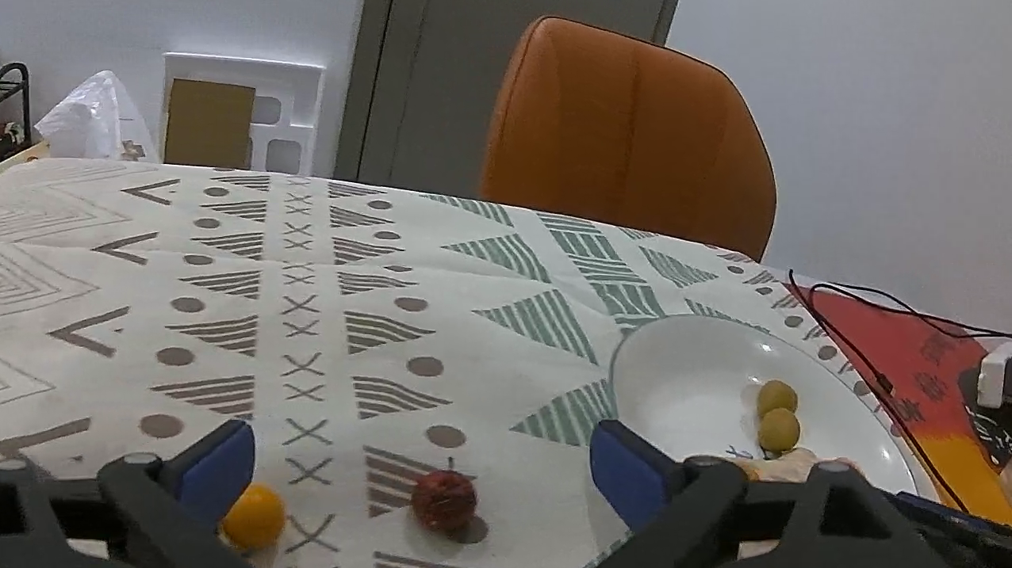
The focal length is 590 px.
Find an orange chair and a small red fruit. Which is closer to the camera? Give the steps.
Orange chair: at (622, 132), depth ≈ 75.0 cm
Small red fruit: at (444, 501), depth ≈ 21.7 cm
Comparison: 21.7 < 75.0
Closer to the camera: small red fruit
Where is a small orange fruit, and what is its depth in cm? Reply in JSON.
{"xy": [254, 516], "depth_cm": 19.1}
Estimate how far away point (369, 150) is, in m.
1.692
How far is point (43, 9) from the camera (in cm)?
131.4
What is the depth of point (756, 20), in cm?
117.4
